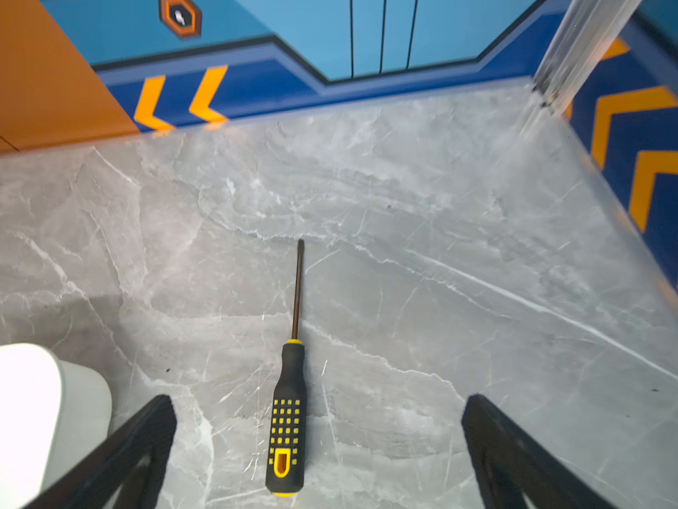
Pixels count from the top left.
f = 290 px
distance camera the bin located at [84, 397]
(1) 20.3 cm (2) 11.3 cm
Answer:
(1) 20.3 cm
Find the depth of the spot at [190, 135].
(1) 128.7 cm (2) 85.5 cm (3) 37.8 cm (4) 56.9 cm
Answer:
(3) 37.8 cm
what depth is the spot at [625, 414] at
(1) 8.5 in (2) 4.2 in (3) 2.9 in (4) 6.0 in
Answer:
(1) 8.5 in
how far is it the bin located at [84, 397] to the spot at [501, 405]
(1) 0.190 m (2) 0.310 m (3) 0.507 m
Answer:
(2) 0.310 m
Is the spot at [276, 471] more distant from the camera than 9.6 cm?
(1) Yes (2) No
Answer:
(1) Yes
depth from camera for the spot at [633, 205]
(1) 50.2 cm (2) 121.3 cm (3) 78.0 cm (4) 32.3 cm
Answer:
(4) 32.3 cm
